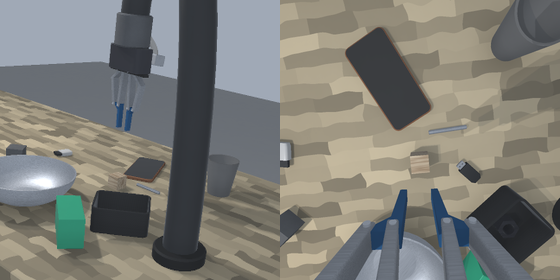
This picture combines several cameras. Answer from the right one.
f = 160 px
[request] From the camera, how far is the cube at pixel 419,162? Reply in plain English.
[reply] Maybe 24.6 centimetres.
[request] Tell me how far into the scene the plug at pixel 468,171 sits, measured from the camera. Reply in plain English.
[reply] Roughly 26.8 centimetres.
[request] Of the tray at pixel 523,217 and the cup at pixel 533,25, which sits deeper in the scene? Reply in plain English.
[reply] The tray, it's more distant.
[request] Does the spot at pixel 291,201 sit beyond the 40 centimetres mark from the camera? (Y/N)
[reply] N
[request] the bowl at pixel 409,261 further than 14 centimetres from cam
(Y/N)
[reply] Y
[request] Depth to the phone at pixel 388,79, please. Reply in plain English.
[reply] I'd say 24.8 centimetres.
